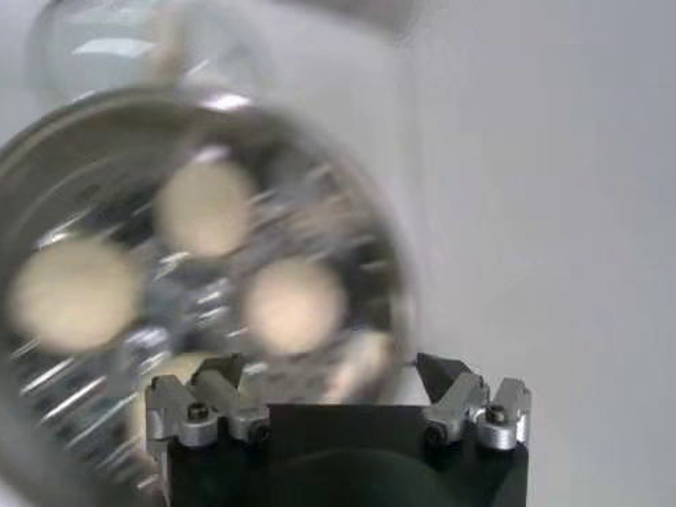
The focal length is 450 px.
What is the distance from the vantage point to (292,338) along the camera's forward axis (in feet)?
1.105

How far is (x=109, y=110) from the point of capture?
0.291m

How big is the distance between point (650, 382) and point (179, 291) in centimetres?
67.5

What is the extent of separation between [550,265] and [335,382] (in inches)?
17.45

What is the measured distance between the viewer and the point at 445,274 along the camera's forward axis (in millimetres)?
598

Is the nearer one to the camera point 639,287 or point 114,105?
point 114,105

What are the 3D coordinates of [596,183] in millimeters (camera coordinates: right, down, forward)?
(414, -111, 746)

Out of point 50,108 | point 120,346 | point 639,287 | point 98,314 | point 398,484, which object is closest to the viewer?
point 398,484

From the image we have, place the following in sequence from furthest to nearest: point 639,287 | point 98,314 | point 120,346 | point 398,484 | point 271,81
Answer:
1. point 639,287
2. point 271,81
3. point 120,346
4. point 98,314
5. point 398,484

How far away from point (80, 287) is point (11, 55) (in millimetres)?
391

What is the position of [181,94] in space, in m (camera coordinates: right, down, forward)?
(-0.114, -0.115, 0.320)

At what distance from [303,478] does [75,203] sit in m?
0.298

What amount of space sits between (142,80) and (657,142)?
842 millimetres

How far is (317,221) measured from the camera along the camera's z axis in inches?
14.85

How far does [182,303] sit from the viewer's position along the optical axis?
33.2cm

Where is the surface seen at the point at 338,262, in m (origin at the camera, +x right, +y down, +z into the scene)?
(-0.001, 0.007, 0.360)

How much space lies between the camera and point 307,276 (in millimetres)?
336

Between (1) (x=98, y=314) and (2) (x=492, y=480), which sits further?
(1) (x=98, y=314)

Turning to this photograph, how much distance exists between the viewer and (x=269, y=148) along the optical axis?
1.218 ft

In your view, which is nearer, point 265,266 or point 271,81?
point 265,266

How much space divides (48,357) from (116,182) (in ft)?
0.461

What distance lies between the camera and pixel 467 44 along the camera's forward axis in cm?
70.5

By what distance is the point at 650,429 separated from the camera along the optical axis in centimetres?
64.0
